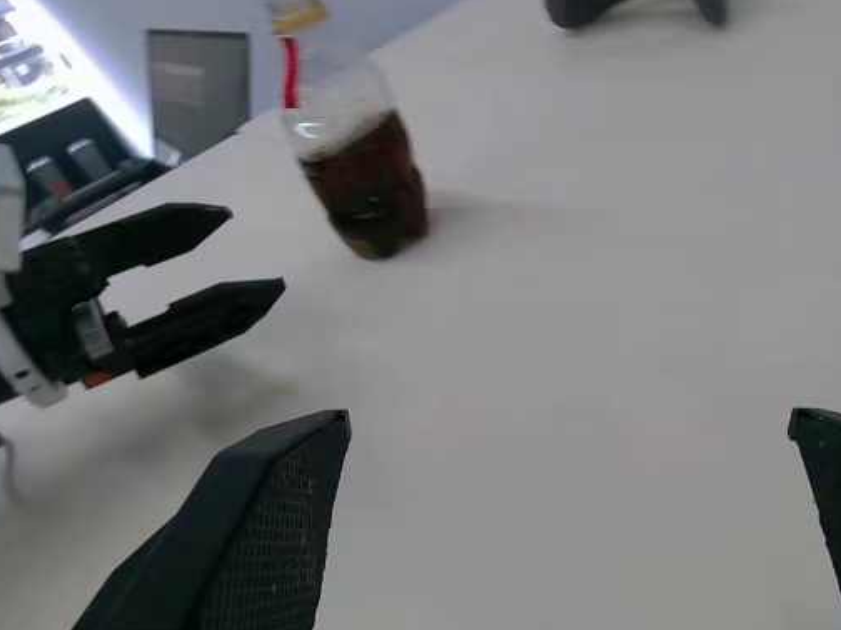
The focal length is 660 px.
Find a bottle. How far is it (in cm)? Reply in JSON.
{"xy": [342, 122], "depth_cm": 36.3}
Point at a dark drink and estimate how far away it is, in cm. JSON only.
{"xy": [369, 180], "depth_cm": 38.3}
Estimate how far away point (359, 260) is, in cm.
42.4
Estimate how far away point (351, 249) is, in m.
0.419
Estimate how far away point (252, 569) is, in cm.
6.5
